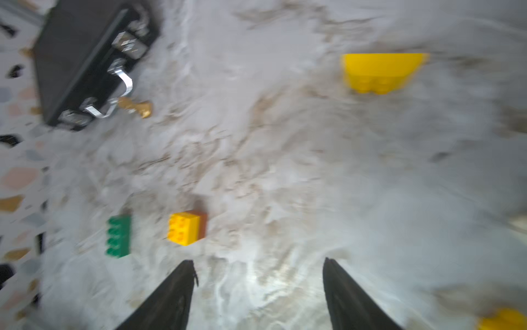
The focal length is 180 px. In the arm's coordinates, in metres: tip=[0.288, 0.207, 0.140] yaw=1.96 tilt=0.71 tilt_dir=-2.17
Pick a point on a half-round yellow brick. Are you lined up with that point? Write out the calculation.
Half-round yellow brick: at (381, 73)
Going straight down, the gripper lands at: (309, 224)
Gap right in the picture ≈ 0.074 m
Gap up in the picture ≈ 0.133 m
Picture right, in the arm's axes = (cos(yaw), sin(yaw)) = (cos(1.96), sin(1.96)) = (-0.379, 0.925)
Picture up, in the arm's axes = (-sin(yaw), cos(yaw)) = (-0.925, -0.379)
Move = gap right · picture right + gap up · picture up = 0.074 · (-0.379, 0.925) + 0.133 · (-0.925, -0.379) = (-0.151, 0.018) m
Target = tip + move = (0.288, 0.207) + (-0.151, 0.018) = (0.137, 0.225) m
Length of the move = √((-0.151)² + 0.018²) = 0.152 m
Lined up (within 0.02 m)? 0.152 ≥ 0.02, so no
